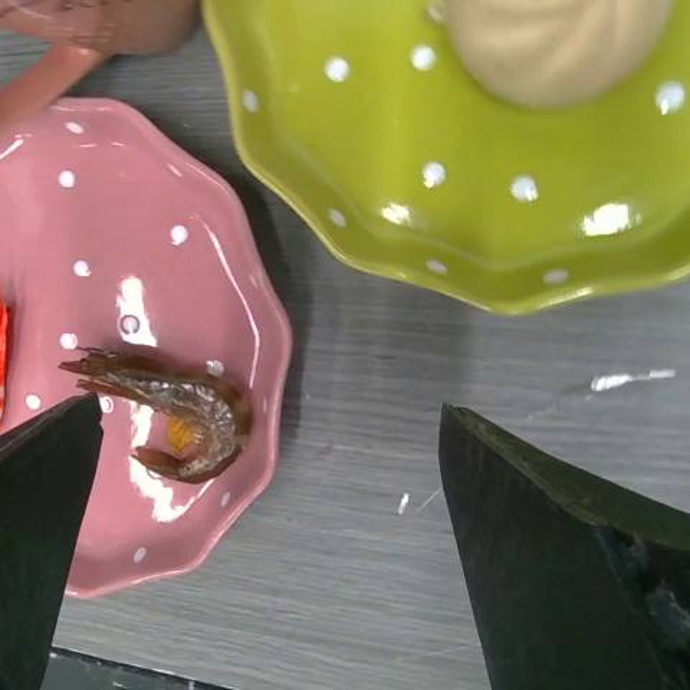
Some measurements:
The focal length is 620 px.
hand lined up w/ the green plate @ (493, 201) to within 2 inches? no
